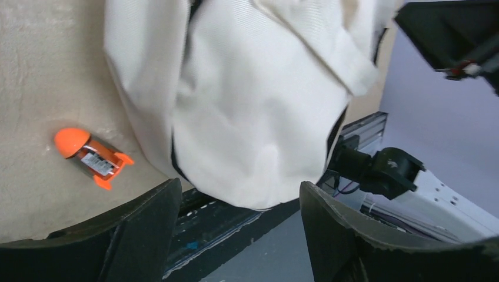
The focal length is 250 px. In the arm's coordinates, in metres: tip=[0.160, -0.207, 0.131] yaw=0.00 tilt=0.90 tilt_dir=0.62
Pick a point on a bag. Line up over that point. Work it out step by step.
Bag: at (238, 79)
Going straight down, the gripper lands at: (174, 148)
Error right in the picture: about 0.047 m
Error up in the picture: about 0.050 m
Picture right, in the arm's axes = (cos(yaw), sin(yaw)) = (cos(0.00), sin(0.00)) = (1.000, 0.000)
Picture up, in the arm's axes = (-sin(yaw), cos(yaw)) = (0.000, 1.000)
Move = error right * picture right + error up * picture up = 0.047 * (1.000, 0.000) + 0.050 * (0.000, 1.000) = (0.047, 0.050) m
Goal = tip + move = (0.160, -0.207) + (0.047, 0.050) = (0.207, -0.157) m
Length of the move = sqrt(0.047^2 + 0.050^2) = 0.069 m
Lined up already (within 0.02 m)? 0.069 >= 0.02, so no
